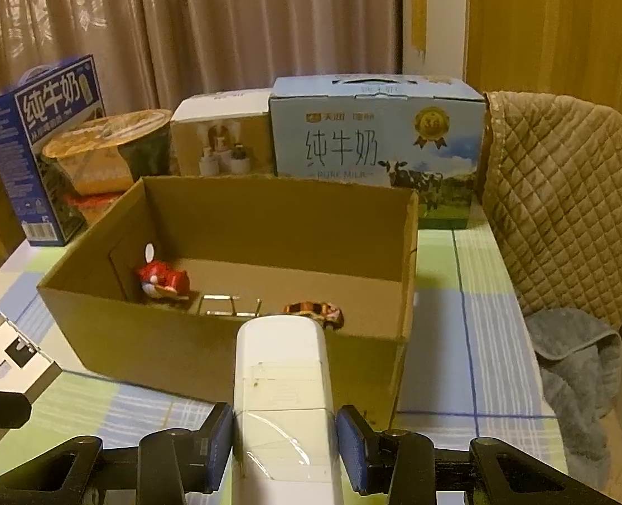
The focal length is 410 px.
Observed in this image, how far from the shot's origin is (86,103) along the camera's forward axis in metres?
0.638

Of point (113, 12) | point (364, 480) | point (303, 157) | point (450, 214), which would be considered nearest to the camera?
point (364, 480)

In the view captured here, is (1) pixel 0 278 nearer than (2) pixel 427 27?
Yes

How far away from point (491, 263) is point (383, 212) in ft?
0.642

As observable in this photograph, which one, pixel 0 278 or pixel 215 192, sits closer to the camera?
pixel 215 192

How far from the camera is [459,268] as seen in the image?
1.730 feet

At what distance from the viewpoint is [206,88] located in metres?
1.426

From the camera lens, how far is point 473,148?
518 mm

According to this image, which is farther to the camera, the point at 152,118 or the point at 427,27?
the point at 427,27

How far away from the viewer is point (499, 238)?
2.186 ft

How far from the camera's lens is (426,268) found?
0.528 meters

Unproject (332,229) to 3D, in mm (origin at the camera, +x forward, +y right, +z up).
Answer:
(483, 24, 27)

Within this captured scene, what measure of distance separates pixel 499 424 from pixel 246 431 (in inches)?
12.33

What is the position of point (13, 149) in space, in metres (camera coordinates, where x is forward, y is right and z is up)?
(0.508, -0.446, 0.177)

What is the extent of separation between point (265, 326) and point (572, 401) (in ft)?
2.231

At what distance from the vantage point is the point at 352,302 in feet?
1.584

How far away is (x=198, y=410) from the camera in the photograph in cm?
37.4

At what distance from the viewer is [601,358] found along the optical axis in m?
0.659

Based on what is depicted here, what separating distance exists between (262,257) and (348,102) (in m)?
0.225

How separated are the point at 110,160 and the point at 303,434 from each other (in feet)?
1.645

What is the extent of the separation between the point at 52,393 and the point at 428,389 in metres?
0.410

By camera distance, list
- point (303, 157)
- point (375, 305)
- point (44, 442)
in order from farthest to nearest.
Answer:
point (303, 157), point (375, 305), point (44, 442)

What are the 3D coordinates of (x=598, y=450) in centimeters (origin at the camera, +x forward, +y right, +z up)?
(55.0, 52.2, -32.4)
